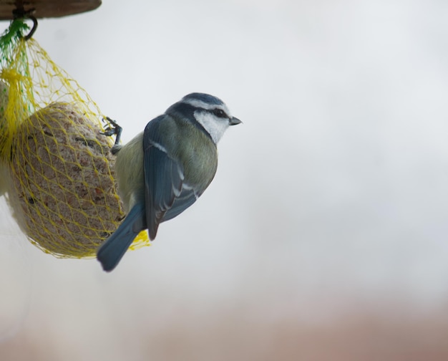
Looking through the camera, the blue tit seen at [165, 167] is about 0.543 meters away.
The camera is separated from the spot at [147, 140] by 0.549 meters.
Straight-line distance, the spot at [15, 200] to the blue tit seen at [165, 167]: 0.082 meters.
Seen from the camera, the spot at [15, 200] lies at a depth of 0.559 meters.
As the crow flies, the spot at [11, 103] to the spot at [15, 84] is 0.011 meters.
